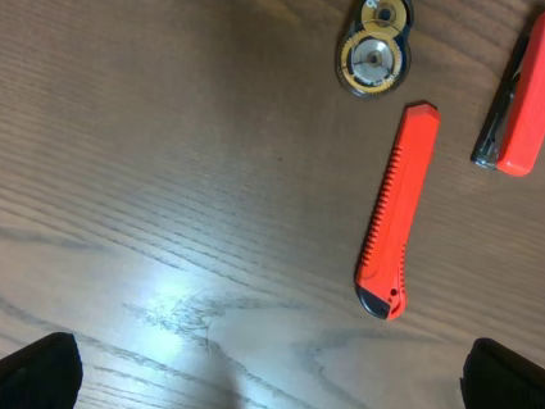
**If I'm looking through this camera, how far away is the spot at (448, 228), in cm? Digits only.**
29.7

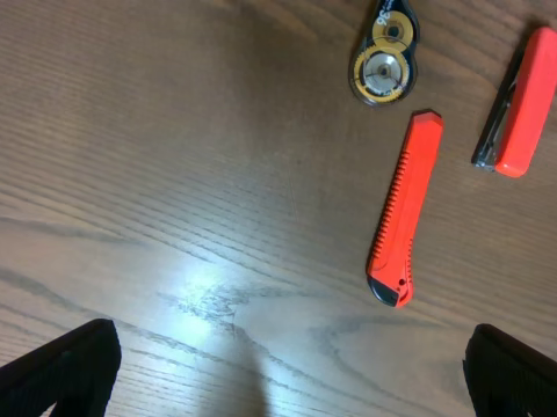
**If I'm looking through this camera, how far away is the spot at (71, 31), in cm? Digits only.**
26.4

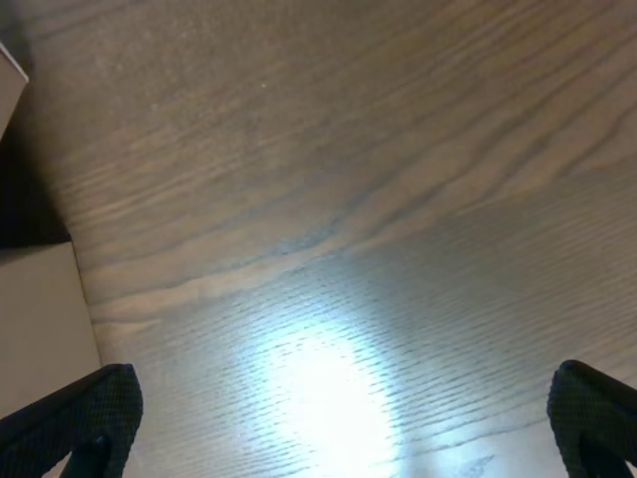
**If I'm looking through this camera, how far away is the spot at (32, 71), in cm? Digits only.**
28.4

